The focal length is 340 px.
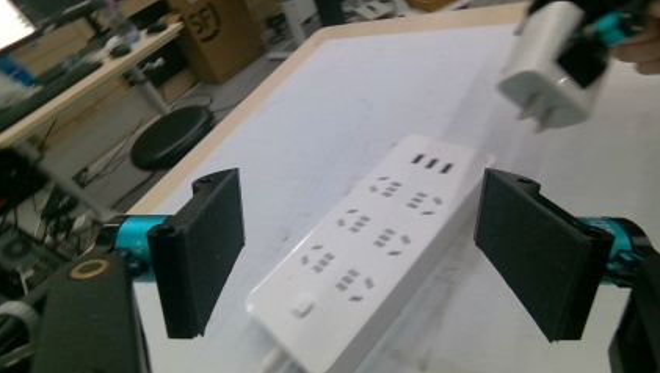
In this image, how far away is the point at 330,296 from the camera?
0.232 metres

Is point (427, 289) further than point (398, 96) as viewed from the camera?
No

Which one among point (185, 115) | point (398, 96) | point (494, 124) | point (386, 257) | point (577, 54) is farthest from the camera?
point (185, 115)

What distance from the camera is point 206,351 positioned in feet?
0.869

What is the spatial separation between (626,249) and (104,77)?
1481 mm

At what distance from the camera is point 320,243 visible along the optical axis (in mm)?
268

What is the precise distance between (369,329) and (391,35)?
0.508m

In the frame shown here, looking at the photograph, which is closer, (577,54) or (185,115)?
(577,54)

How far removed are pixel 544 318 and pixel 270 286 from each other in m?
0.204

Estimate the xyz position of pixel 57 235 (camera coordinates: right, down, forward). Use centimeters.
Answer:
(-133.5, 24.2, 164.8)

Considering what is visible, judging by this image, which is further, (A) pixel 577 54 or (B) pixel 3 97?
(B) pixel 3 97

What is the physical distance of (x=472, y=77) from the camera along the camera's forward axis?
415 millimetres

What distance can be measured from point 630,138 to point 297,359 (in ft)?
1.044

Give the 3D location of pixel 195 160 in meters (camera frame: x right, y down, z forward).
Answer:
(-0.200, -0.038, 0.503)

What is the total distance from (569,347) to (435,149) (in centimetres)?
17.2

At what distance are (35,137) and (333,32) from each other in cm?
165.4

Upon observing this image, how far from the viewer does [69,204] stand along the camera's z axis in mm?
1751

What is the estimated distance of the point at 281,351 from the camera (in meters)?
0.229

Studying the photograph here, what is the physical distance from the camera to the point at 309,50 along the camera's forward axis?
2.122 ft

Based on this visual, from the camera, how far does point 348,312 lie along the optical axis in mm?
221

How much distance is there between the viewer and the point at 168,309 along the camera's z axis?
0.242 ft

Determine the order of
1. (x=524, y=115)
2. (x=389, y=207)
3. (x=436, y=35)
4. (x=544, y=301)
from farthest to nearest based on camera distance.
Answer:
(x=436, y=35)
(x=389, y=207)
(x=524, y=115)
(x=544, y=301)

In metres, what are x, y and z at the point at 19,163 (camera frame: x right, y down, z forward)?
(-1.859, -0.136, 2.019)
